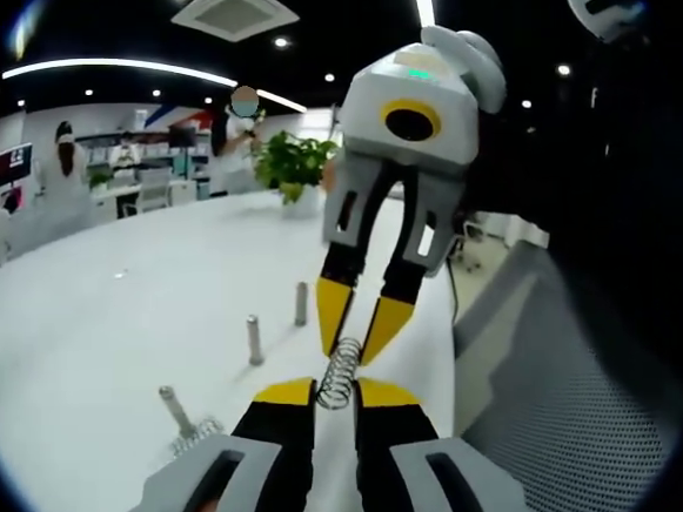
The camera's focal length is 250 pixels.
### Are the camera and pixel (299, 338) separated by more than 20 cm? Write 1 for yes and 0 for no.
1

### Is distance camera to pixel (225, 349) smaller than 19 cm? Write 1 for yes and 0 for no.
0

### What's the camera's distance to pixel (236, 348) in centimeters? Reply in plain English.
Roughly 25.5 cm from the viewpoint.

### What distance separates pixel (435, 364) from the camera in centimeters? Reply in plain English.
Around 26.4 cm.

